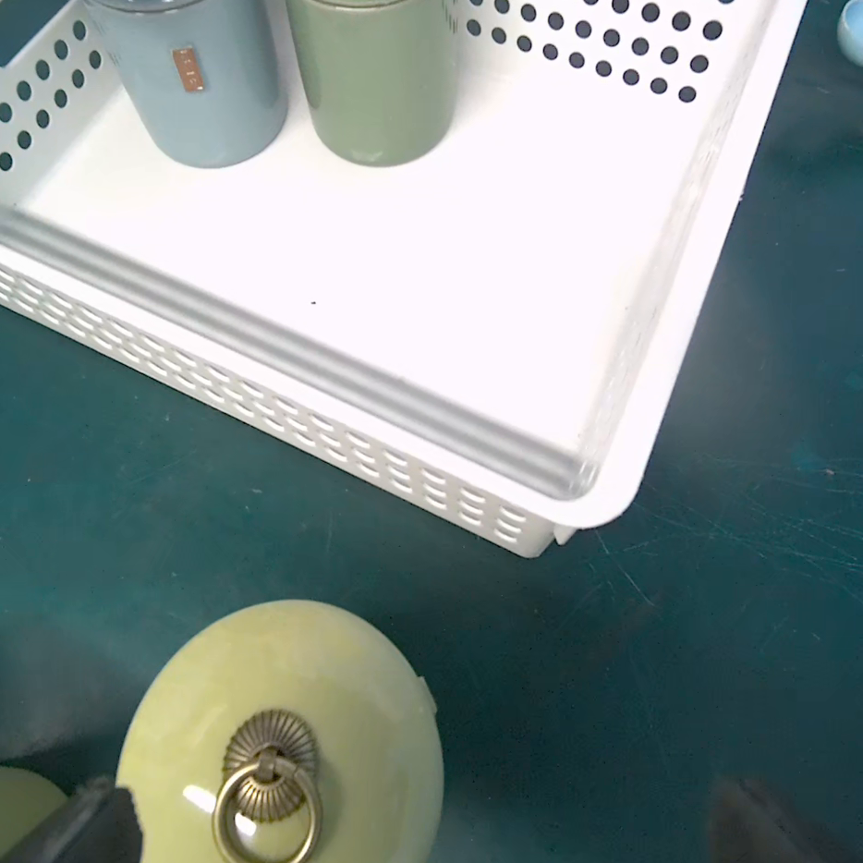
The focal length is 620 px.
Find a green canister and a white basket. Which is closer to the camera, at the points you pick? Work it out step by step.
Green canister: pixel (371, 6), depth ≈ 25.9 cm
White basket: pixel (440, 317), depth ≈ 30.5 cm
Depths: 25.9 < 30.5
Answer: green canister
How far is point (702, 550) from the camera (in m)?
0.263
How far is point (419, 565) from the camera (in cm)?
26.3
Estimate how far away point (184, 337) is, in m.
0.218
